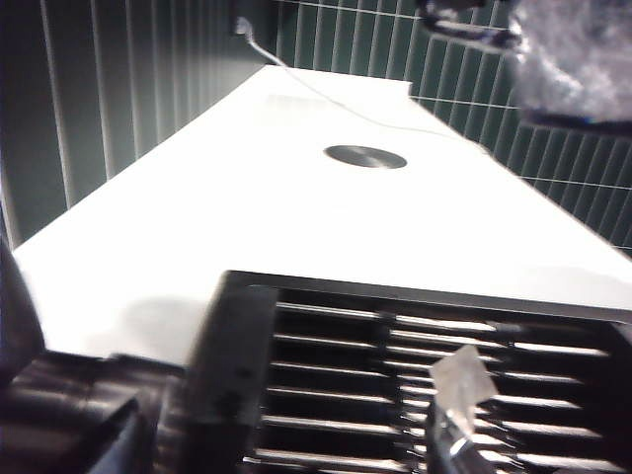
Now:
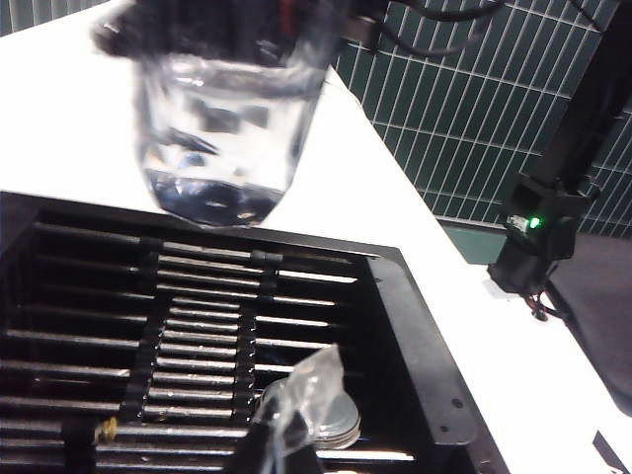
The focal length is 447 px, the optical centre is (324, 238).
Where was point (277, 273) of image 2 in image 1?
[514, 345]
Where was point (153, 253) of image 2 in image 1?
[384, 327]
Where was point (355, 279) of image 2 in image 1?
[600, 351]
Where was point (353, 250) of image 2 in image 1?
[592, 316]
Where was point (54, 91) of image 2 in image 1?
[231, 173]
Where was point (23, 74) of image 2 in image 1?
[200, 160]
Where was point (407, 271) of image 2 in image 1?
out of view
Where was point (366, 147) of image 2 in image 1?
[529, 200]
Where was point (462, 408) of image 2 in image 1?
out of view
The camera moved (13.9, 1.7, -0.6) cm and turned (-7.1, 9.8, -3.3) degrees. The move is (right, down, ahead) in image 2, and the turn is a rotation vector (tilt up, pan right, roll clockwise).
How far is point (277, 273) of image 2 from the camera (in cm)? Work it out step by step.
Same point in image 1: (514, 345)
Lens distortion: small
Corrected for the turn = (514, 345) rotated by (7.1, -9.8, 3.3) degrees = (422, 291)
Shift in x = 422 - 277 = 145 px
Pixels from centre = 422 - 324 = 98 px
Depth = (focal length × move right - pixels from centre × move ahead) / shift = (447 × 13.9 - 98 × (-0.6)) / 145 = (6213.3 - (-58.8)) / 145 = 6272.1 / 145 = 43.3 cm
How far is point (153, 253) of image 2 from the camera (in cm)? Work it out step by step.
Same point in image 1: (384, 327)
Lens distortion: small
Corrected for the turn = (384, 327) rotated by (7.1, -9.8, 3.3) degrees = (303, 271)
Shift in x = 303 - 153 = 150 px
Pixels from centre = 303 - 324 = -21 px
Depth = (focal length × move right - pixels from centre × move ahead) / shift = (447 × 13.9 - (-21) × (-0.6)) / 150 = (6213.3 - 12.6) / 150 = 6200.7 / 150 = 41.3 cm
